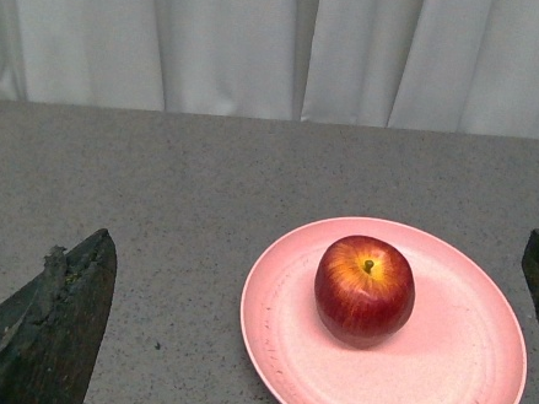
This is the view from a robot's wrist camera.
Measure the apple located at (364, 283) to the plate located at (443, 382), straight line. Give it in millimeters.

Roughly 101 mm.

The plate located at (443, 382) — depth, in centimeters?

Roughly 37.1 cm.

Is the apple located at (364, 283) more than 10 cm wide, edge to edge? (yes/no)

No.

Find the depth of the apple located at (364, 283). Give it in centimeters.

Roughly 36.4 cm.

